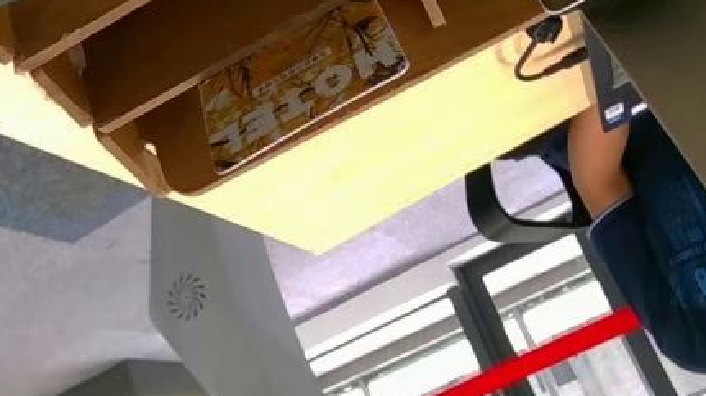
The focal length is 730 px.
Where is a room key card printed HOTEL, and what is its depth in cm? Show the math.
Position in the image: (334, 56)
Endpoints: (206, 130), (391, 27)
Span in the image = √((391 − 206)² + (130 − 27)²) = 212 px
Actual span ≈ 5.5 cm
Distance from the camera = focal length × actual span ÷ span in the image = 730 × 5.5 ÷ 212 = 18.9 cm
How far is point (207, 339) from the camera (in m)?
1.525
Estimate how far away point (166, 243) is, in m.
1.638
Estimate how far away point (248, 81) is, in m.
0.198
